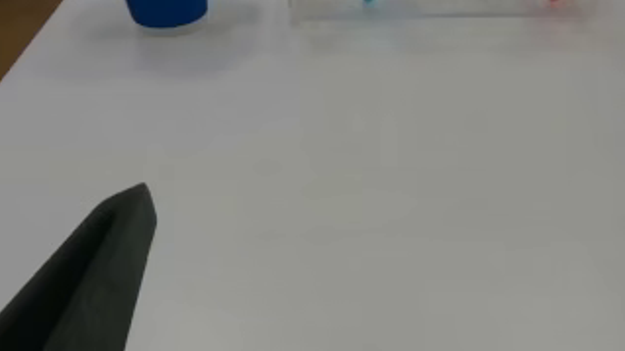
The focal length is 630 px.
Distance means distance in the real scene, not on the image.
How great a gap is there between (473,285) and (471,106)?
15.3 cm

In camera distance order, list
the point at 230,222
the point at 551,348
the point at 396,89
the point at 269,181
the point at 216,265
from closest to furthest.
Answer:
the point at 551,348
the point at 216,265
the point at 230,222
the point at 269,181
the point at 396,89

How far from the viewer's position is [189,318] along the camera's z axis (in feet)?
0.93

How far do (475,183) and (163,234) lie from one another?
0.557 feet

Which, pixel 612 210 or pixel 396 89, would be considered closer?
pixel 612 210

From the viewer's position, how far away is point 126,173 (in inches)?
14.62

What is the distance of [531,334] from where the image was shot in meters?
0.27

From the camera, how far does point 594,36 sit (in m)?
0.48

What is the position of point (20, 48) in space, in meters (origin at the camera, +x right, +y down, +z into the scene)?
(-0.925, -0.400, 2.113)

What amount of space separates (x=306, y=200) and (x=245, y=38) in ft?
0.64

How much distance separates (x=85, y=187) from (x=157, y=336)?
0.12 metres

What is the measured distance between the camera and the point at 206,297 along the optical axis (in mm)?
295

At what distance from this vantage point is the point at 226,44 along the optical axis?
0.49 m

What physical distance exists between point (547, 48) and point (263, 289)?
0.30m

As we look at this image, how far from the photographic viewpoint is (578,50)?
0.46m

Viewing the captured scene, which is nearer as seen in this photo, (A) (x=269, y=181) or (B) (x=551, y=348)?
(B) (x=551, y=348)

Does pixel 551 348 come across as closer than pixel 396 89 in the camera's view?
Yes

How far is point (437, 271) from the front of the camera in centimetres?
29.9

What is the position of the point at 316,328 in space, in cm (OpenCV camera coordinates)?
(0.2, 6.8, 27.6)

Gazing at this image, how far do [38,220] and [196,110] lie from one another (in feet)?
0.40

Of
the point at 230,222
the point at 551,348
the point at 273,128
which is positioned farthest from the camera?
the point at 273,128

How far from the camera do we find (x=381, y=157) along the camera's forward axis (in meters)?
0.37

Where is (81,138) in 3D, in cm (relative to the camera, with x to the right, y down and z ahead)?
(-14.1, -2.2, 40.0)
